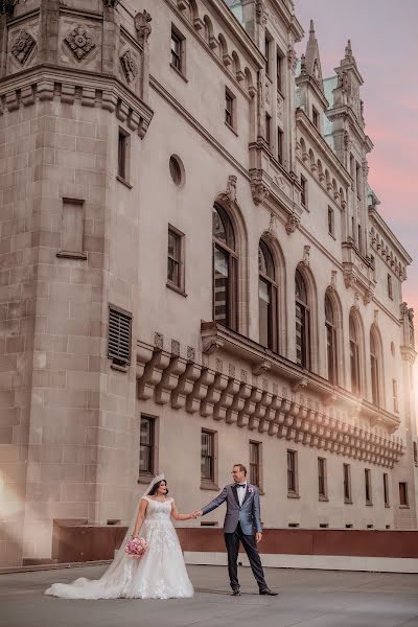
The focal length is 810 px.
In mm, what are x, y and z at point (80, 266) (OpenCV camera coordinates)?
(-3195, -1161, 20172)

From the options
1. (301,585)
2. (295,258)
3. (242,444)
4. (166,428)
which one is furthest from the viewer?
(295,258)

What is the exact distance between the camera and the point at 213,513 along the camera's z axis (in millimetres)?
26906

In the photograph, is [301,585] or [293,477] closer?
[301,585]

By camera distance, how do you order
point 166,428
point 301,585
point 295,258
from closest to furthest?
point 301,585 → point 166,428 → point 295,258

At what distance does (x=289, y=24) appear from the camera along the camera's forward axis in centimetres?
3809

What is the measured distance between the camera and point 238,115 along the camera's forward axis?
104ft

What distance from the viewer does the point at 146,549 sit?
12.4 meters

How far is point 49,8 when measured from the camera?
21.3 meters

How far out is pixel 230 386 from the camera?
89.9 ft

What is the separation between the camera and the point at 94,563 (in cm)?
1762

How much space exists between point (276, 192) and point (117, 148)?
12.7 metres

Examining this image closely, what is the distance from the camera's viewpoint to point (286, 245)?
116 feet

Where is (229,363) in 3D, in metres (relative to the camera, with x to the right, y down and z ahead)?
(0.70, 1.70, 27.64)

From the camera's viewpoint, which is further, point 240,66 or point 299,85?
point 299,85

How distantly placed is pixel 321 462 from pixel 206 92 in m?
18.6

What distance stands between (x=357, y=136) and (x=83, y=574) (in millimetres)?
40676

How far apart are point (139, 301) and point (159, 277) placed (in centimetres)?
165

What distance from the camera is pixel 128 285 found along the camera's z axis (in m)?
21.2

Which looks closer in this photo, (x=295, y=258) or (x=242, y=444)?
(x=242, y=444)

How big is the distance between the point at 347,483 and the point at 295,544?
79.2 ft

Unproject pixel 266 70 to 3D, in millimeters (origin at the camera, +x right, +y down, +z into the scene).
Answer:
(2545, -10662, 35469)

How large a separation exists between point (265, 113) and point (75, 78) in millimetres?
14799
